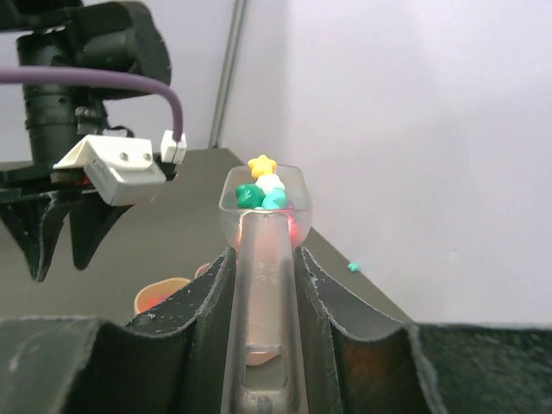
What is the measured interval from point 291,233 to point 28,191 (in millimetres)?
229

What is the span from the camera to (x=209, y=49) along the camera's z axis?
93.5 cm

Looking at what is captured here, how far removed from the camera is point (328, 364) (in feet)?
0.194

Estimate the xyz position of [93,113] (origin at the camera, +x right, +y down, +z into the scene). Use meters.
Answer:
(-0.157, -0.083, 0.288)

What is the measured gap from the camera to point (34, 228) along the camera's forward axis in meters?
0.288

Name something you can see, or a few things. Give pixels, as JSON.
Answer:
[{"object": "scoop", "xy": [263, 208]}]

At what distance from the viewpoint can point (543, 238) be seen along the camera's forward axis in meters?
0.493

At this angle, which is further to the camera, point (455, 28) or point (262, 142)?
point (262, 142)

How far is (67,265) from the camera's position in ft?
1.835

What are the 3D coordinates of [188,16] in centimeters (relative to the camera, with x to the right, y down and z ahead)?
(-22.3, -49.2, 85.3)

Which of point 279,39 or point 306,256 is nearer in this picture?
point 306,256

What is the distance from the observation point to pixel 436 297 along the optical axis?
0.637 metres

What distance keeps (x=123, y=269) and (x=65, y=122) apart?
0.371 metres

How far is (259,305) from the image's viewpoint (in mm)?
120

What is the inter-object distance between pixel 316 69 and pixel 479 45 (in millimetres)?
340

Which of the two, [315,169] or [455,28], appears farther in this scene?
[315,169]

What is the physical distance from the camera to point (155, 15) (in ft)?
2.653

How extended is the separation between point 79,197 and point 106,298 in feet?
1.079
